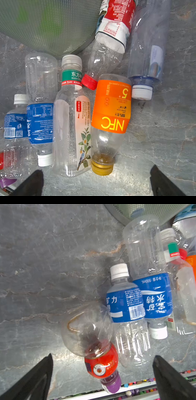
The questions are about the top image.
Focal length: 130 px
Operator: How far do I shift left or right to line up with the red-labelled bottle at (113, 21) (cm)? Round it. Return JSON. Use signs: + is right.
Robot: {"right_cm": 3}
Operator: So how far away from us is the orange-labelled NFC bottle at (111, 105) in this picture (cm)? Round it. Return JSON.
Robot: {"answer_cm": 20}
Operator: how far do the fingers have to go forward to get to the red-labelled bottle at (113, 21)
I need it in cm. Round it. Return JSON.
Robot: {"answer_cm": 18}
